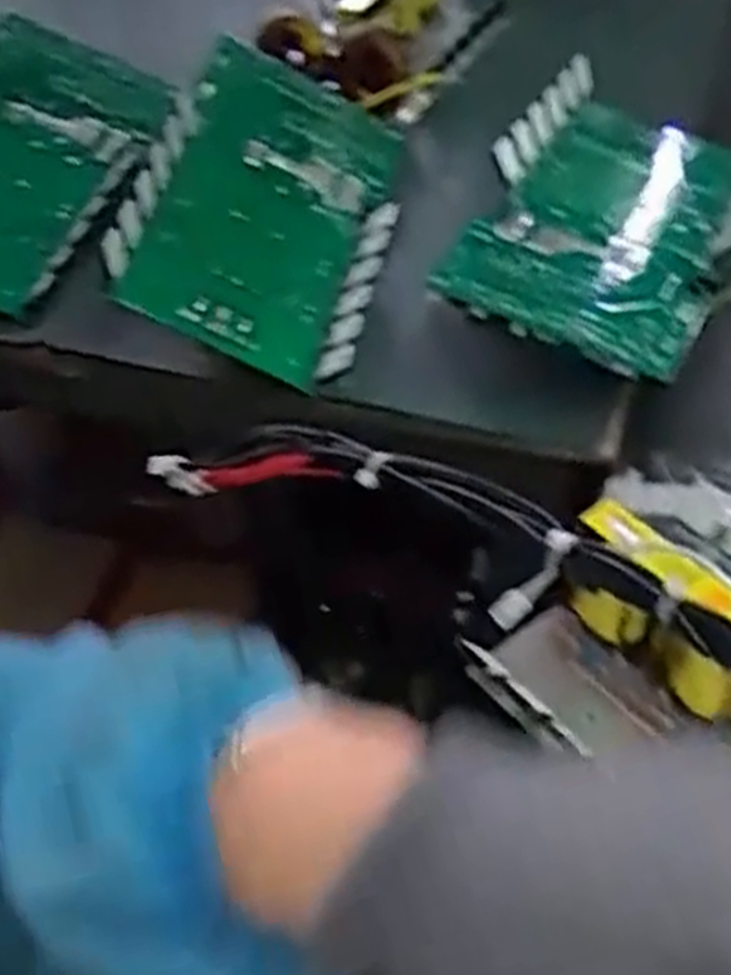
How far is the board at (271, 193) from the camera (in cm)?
60.7
